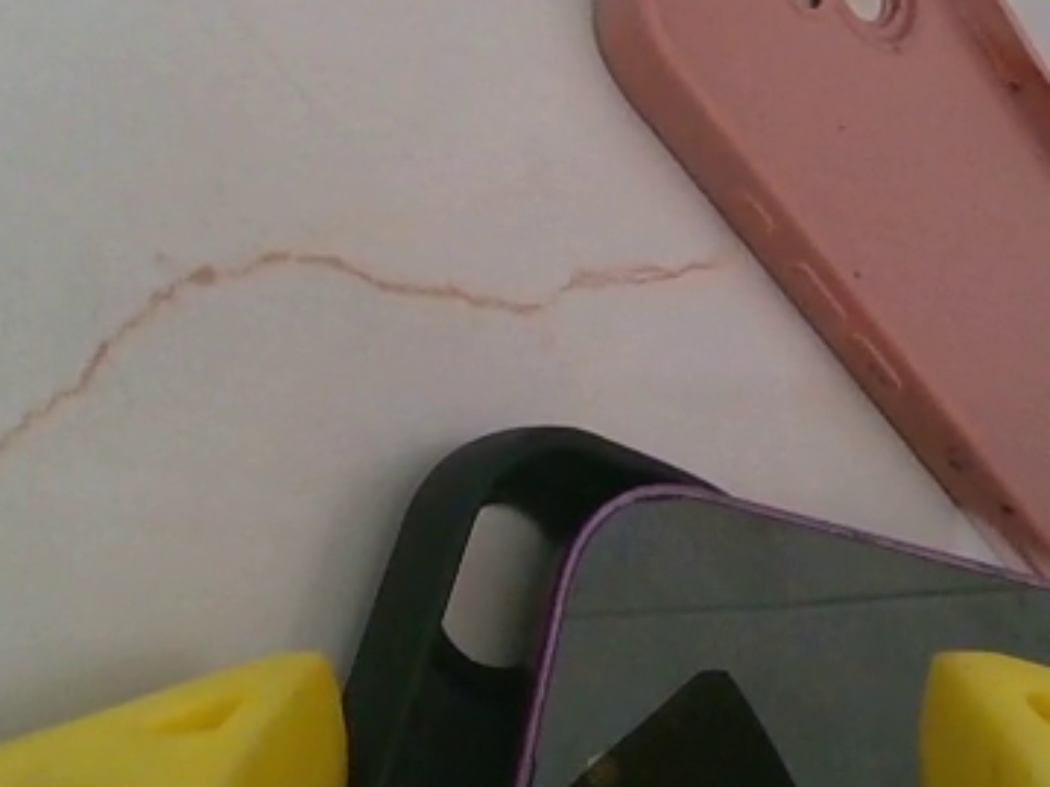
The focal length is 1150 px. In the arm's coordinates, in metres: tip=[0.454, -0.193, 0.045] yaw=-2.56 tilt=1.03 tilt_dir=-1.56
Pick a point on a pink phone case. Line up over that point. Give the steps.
Pink phone case: at (887, 153)
Spot straight below the gripper: (531, 713)
Gap right in the picture ≈ 0.071 m
Gap up in the picture ≈ 0.081 m
Picture right, in the arm's axes = (cos(yaw), sin(yaw)) = (cos(-2.56), sin(-2.56)) = (-0.836, -0.549)
Picture up, in the arm's axes = (-sin(yaw), cos(yaw)) = (0.549, -0.836)
Move = gap right × picture right + gap up × picture up = 0.071 × (-0.836, -0.549) + 0.081 × (0.549, -0.836) = (-0.015, -0.107) m
Goal = tip + move = (0.454, -0.193) + (-0.015, -0.107) = (0.439, -0.300) m
Distance to move = √((-0.015)² + (-0.107)²) = 0.108 m
Lined up already (within 0.02 m)? 0.108 ≥ 0.02, so no
